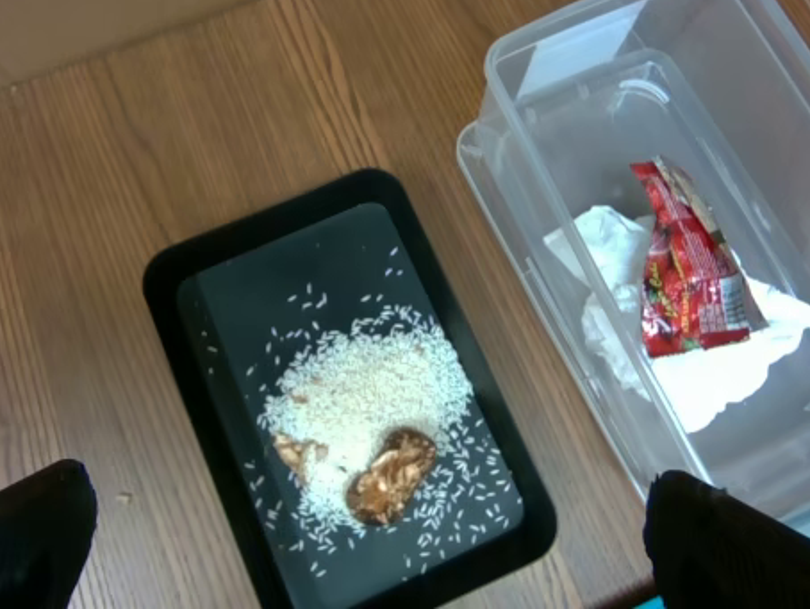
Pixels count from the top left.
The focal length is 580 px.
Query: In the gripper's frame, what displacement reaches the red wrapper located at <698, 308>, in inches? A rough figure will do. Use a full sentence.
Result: The hand-frame displacement from the fingertips to the red wrapper located at <698, 308> is 8 in right, 4 in down and 10 in forward.
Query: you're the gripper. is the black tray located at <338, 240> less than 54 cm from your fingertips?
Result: yes
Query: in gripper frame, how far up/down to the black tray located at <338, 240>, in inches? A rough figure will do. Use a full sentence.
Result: For the arm to point straight at the black tray located at <338, 240>, its up/down shift in gripper coordinates is 3 in down.
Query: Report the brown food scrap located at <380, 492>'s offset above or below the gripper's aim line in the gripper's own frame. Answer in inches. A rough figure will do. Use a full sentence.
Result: For the arm to point straight at the brown food scrap located at <380, 492>, its up/down shift in the gripper frame is 8 in down.
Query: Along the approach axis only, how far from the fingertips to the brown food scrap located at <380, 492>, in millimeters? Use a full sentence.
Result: Only counting the approach direction, the brown food scrap located at <380, 492> is forward of the fingertip plane by 212 mm.
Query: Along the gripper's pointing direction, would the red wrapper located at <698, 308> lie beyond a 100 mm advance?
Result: yes
